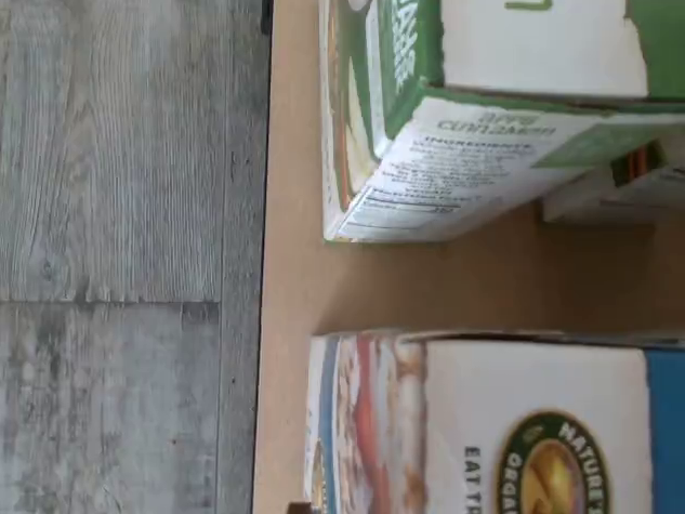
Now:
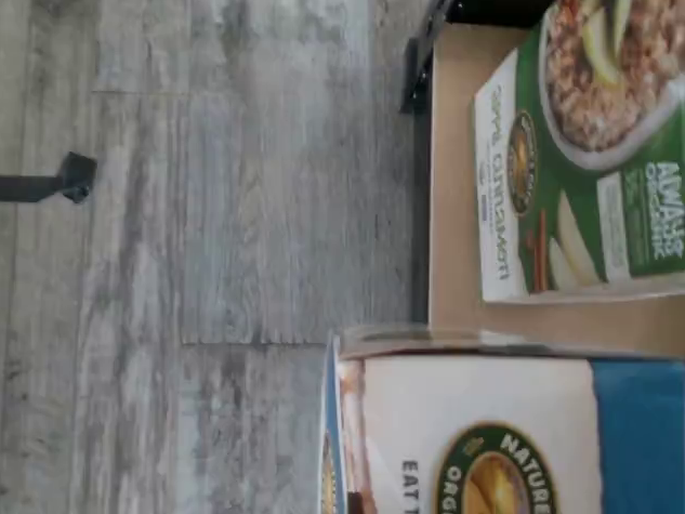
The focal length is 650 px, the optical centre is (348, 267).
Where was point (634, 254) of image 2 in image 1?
[385, 101]
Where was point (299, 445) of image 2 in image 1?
[129, 422]
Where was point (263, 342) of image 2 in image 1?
[89, 300]
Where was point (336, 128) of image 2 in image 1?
[185, 50]
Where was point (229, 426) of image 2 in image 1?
[44, 400]
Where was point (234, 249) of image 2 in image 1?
[57, 189]
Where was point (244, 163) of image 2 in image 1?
[72, 89]
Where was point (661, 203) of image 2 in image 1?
[398, 5]
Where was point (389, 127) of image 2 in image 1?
[249, 50]
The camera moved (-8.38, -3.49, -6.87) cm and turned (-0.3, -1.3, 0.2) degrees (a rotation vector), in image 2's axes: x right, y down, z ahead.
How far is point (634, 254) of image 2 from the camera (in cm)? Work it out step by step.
Match in image 1: (385, 101)
Lens distortion: small
Without the rotation = (385, 101) rotated by (0.3, 1.3, -0.2) degrees = (399, 97)
Shift in x = 399 − 634 = -235 px
Pixels from centre = 399 − 348 = 51 px
Depth = (focal length × move right − pixels from centre × move ahead) / shift = (650 × (-8.38) − 51 × (-6.87)) / (-235) = (-5447 − (-350.37)) / (-235) = -5096.63 / (-235) = 21.7 cm
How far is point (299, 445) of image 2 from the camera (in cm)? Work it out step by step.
Match in image 1: (129, 422)
Lens distortion: small
Without the rotation = (129, 422) rotated by (0.3, 1.3, -0.2) degrees = (146, 418)
Shift in x = 146 − 299 = -153 px
Pixels from centre = 146 − 348 = -202 px
Depth = (focal length × move right − pixels from centre × move ahead) / shift = (650 × (-8.38) − (-202) × (-6.87)) / (-153) = (-5447 − 1387.74) / (-153) = -6834.74 / (-153) = 44.7 cm
